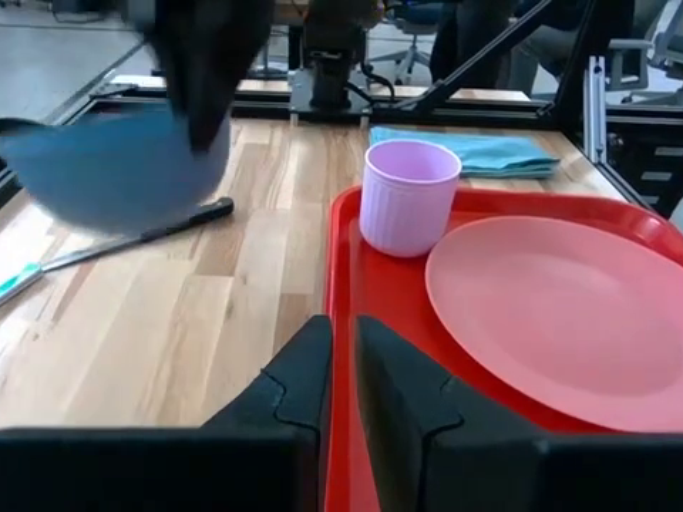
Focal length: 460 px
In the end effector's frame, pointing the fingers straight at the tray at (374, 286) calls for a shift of 0.051 metres to the right and 0.110 metres down.
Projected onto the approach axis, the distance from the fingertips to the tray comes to 0.288 metres.
